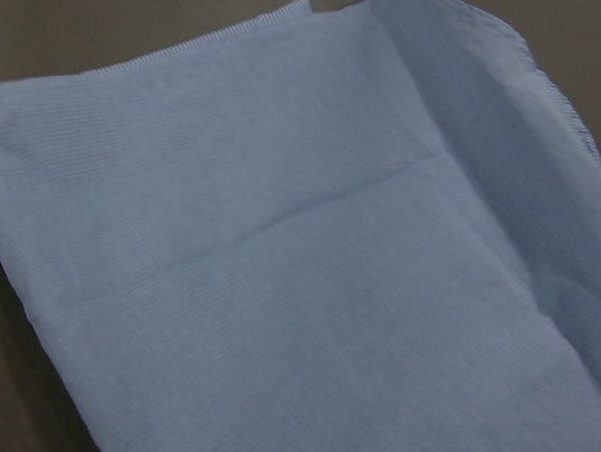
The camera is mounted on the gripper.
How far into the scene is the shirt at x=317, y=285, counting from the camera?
Its depth is about 13.3 inches.
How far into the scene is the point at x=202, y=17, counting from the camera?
Its depth is about 15.9 inches.
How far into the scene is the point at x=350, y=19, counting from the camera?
Its depth is about 17.7 inches.
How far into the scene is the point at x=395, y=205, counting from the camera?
Its depth is about 15.1 inches.
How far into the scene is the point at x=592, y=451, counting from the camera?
Its depth is about 13.4 inches.
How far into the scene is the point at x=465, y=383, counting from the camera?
Its depth is about 13.4 inches.
